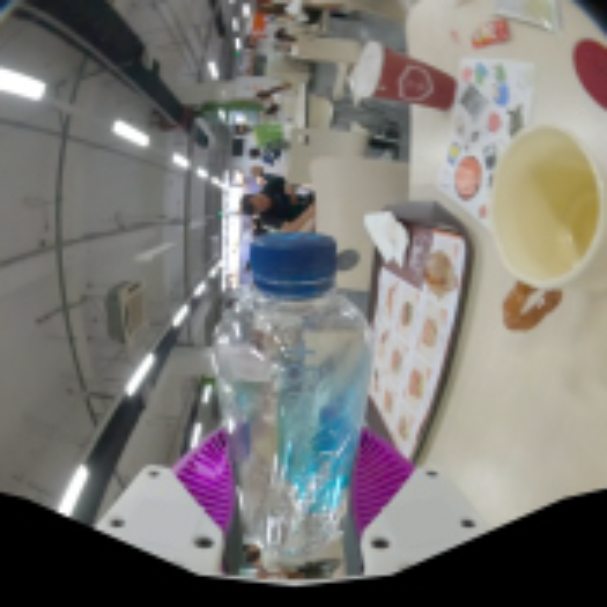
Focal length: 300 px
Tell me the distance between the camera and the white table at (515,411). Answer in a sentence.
The distance between the camera and the white table at (515,411) comes out to 23 centimeters.

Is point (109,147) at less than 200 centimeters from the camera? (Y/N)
N

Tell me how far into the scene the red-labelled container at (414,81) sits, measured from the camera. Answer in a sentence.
The red-labelled container at (414,81) has a depth from the camera of 28 centimeters.

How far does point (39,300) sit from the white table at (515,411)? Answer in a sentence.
Between the white table at (515,411) and point (39,300), the distance is 403 centimeters.

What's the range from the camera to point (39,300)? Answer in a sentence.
Seen from the camera, point (39,300) lies at a depth of 253 centimeters.

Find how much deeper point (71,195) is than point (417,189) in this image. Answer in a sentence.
The distance from the camera to point (71,195) exceeds that to point (417,189) by 248 centimeters.

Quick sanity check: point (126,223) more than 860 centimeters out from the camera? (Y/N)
N

